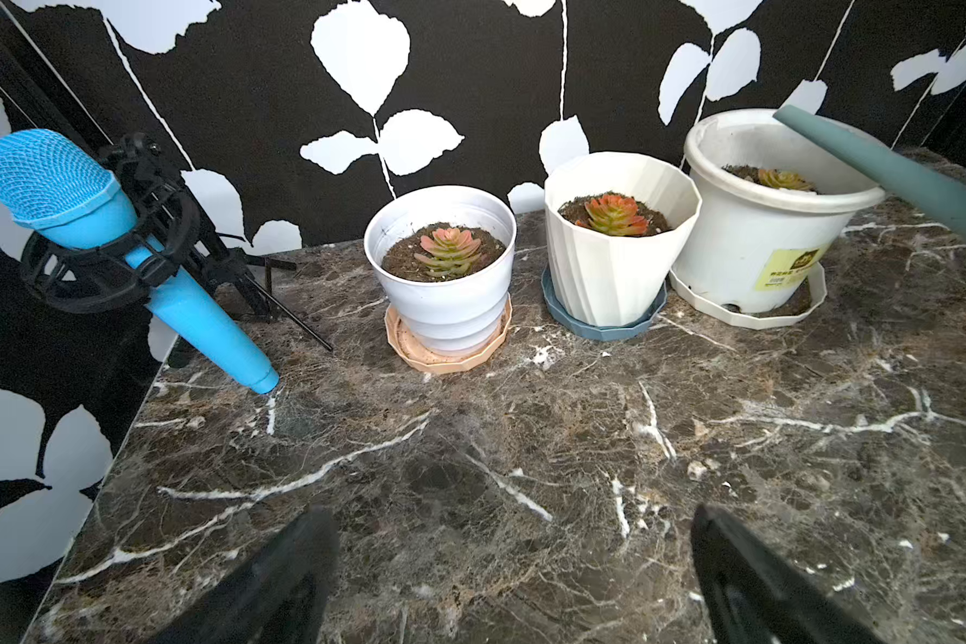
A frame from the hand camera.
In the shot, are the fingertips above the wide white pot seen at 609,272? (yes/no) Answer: no
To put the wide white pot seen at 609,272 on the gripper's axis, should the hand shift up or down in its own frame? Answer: down
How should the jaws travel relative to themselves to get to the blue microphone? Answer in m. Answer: left: 0.242m, up: 0.045m and forward: 0.147m
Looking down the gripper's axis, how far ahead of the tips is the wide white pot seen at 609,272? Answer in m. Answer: approx. 0.234m
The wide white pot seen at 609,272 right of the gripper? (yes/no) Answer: yes
